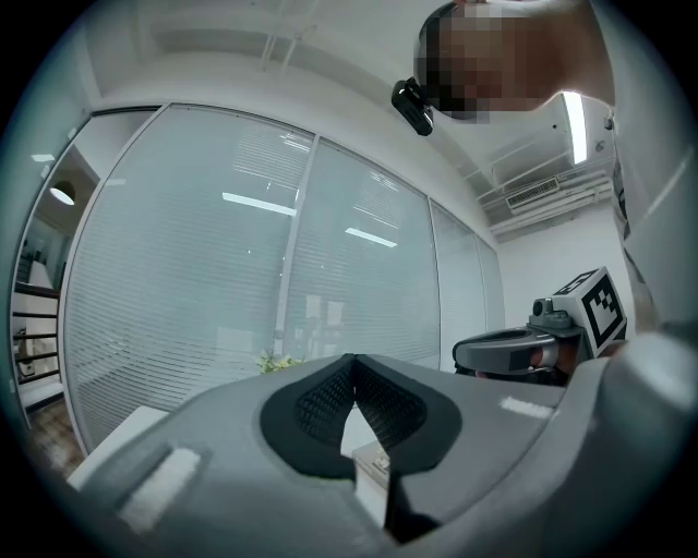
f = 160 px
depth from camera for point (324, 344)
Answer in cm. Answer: about 68.2 cm
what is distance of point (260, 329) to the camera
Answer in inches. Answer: about 22.2 in
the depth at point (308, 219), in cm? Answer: about 74.9 cm
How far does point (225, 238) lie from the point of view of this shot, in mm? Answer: about 552 mm
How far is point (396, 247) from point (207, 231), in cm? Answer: about 98.6 cm
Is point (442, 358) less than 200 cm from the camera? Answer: yes
